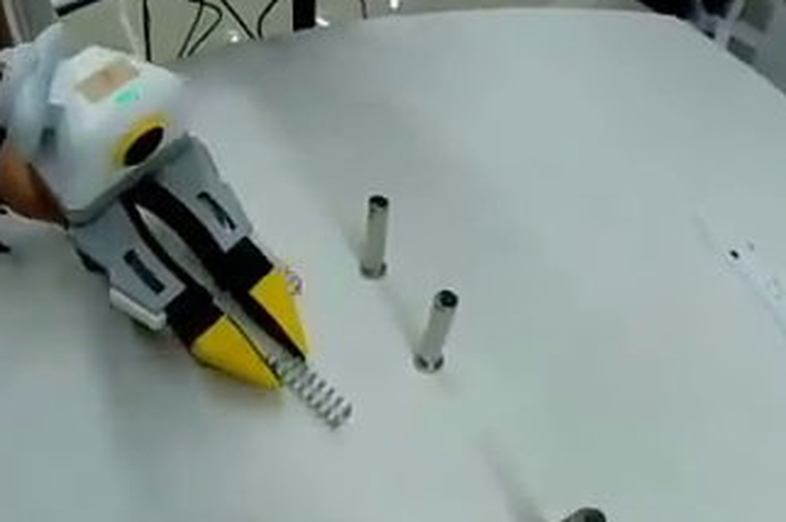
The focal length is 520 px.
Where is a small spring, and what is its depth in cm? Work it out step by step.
Pixel: (299, 376)
Endpoints: (280, 359), (346, 421)
Apparent span = √((346 − 280)² + (421 − 359)²) = 91 px
Real span ≈ 4.9 cm
Depth = focal length × real span ÷ apparent span = 520 × 4.9 ÷ 91 = 28.0 cm
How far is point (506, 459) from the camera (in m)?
0.260
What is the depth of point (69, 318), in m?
0.298
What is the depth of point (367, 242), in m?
0.308
